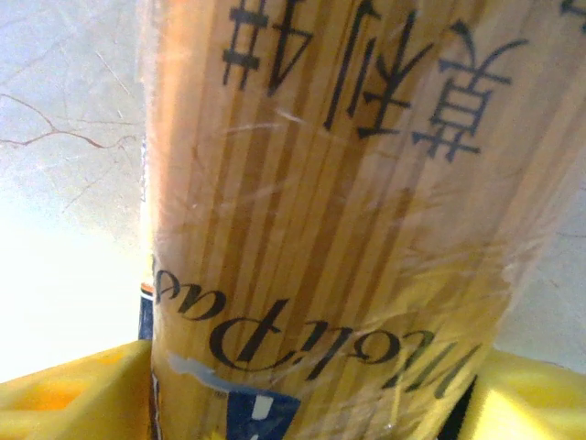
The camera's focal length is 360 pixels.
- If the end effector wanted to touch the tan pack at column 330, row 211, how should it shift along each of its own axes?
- 0.4 cm to the right, 5.2 cm up, 2.4 cm back.
